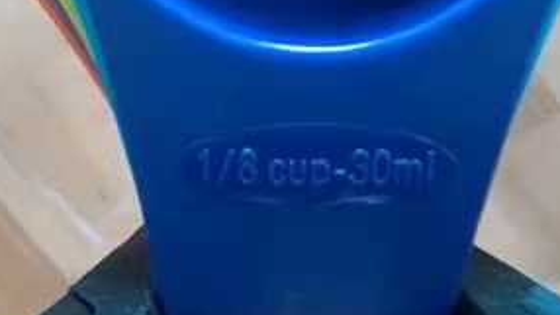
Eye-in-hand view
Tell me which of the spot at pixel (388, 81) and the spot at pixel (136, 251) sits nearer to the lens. the spot at pixel (388, 81)
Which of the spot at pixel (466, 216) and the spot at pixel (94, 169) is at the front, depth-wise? the spot at pixel (466, 216)
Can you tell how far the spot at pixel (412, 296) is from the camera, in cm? 7.6 centimetres
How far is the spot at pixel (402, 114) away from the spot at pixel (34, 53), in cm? 17.9 centimetres
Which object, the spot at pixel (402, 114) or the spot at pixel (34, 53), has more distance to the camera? the spot at pixel (34, 53)
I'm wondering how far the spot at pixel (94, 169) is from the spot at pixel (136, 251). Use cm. 14.9 centimetres
